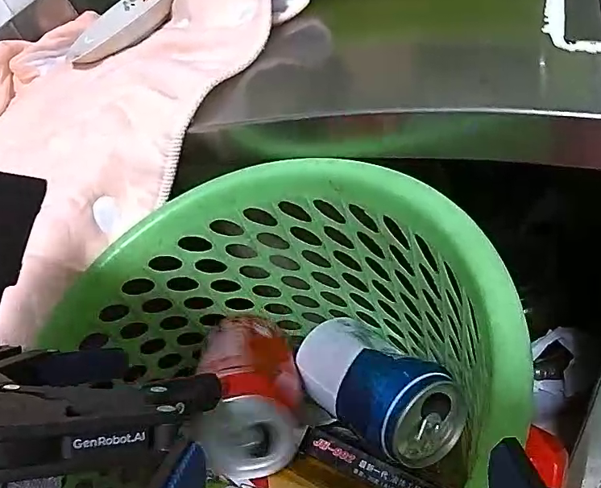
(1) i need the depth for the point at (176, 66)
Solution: 35.6 cm
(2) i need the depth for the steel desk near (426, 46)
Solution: 27.3 cm
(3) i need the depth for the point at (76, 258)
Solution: 30.0 cm
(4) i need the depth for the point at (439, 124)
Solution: 22.9 cm
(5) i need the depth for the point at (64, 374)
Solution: 23.6 cm
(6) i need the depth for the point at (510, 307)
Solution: 17.3 cm
